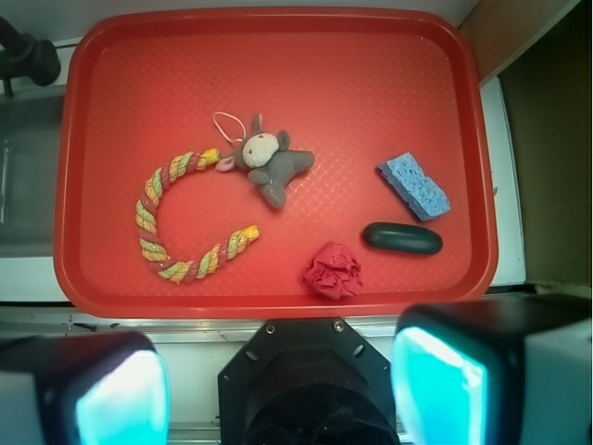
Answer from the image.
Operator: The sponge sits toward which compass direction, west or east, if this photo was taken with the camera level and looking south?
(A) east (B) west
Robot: B
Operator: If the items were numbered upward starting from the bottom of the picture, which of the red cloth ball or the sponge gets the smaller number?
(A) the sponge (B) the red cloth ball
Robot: B
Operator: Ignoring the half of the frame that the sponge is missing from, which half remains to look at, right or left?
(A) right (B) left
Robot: A
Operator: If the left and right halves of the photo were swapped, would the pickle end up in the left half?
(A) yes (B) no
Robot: A
